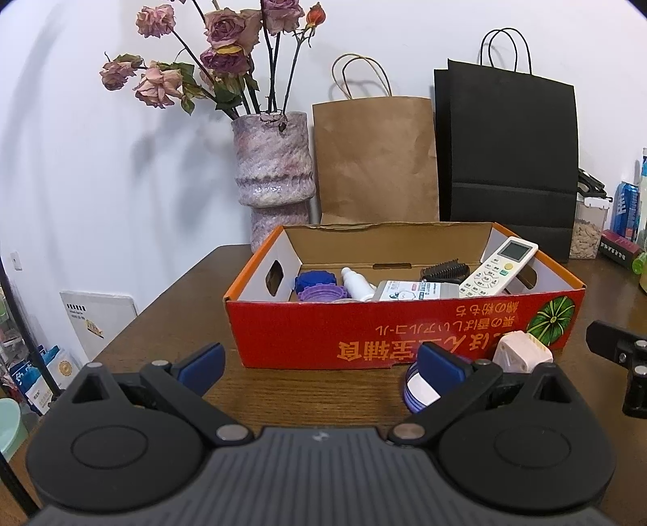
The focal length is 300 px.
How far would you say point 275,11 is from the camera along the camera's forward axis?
0.28m

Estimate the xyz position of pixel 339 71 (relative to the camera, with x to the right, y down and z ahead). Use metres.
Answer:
(0.031, -0.359, 0.462)

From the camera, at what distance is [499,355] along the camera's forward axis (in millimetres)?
206

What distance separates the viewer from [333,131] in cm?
47.1

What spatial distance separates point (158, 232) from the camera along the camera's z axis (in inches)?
25.38

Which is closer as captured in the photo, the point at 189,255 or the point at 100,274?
the point at 189,255

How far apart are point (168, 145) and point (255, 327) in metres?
0.54

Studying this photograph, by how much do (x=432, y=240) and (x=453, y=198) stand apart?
75 mm

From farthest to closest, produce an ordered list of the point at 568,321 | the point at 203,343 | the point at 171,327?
the point at 171,327 → the point at 203,343 → the point at 568,321

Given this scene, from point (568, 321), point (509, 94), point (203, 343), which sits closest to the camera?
point (568, 321)

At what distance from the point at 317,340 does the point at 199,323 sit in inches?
6.70

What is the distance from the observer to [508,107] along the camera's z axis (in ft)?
1.16

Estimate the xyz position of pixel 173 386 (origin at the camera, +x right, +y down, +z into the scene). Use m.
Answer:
(-0.044, 0.034, 0.076)

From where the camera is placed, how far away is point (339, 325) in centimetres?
22.5

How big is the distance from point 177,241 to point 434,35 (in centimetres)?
70.2

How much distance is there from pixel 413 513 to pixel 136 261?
827 mm

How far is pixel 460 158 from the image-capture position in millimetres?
398

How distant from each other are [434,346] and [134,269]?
0.80 meters

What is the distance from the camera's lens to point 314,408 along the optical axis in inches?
8.32

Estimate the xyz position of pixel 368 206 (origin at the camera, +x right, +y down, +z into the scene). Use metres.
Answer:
(0.077, -0.105, 0.487)

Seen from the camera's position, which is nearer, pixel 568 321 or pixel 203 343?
pixel 568 321

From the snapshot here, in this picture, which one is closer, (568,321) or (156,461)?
(156,461)

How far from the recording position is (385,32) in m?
0.42
